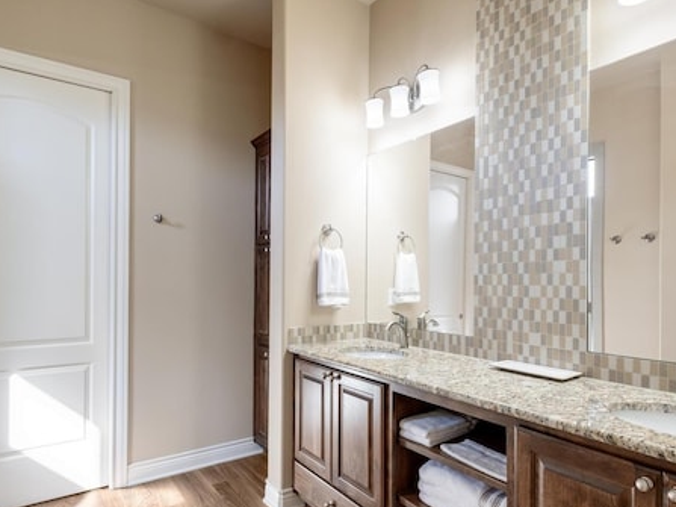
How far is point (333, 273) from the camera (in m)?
2.389
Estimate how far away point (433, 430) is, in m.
1.654
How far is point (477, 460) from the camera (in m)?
1.475
